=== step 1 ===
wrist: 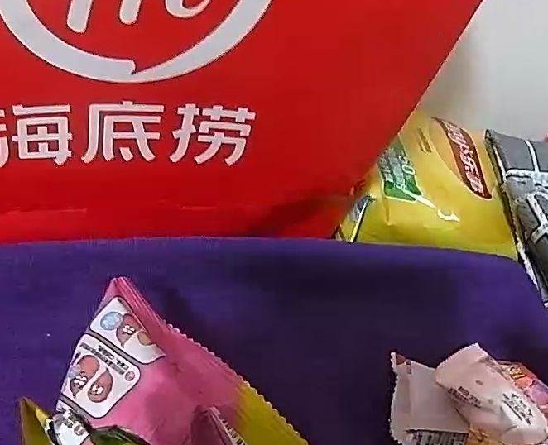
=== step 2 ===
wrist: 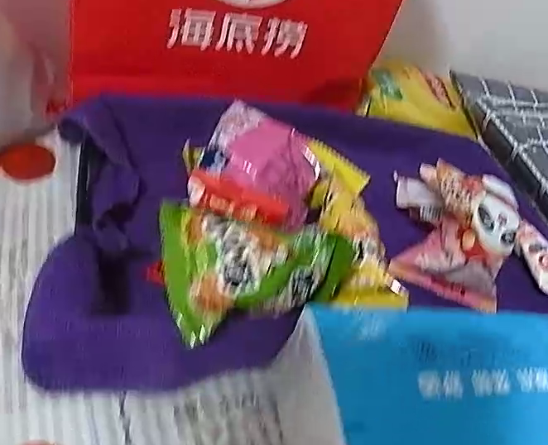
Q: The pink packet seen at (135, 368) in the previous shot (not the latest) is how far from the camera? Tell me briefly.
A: Roughly 14.5cm from the viewpoint.
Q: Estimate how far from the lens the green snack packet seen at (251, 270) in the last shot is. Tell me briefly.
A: About 20.7cm from the camera.
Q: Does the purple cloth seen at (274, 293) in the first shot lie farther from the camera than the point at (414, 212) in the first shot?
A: No.
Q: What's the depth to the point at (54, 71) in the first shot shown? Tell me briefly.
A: Around 15.1cm.
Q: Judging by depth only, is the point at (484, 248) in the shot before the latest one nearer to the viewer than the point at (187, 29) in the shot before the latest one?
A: No.
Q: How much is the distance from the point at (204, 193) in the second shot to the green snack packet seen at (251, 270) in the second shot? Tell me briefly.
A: ~7.9cm
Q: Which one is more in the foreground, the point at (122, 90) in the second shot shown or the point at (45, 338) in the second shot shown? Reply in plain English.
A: The point at (45, 338) in the second shot shown, it seems.
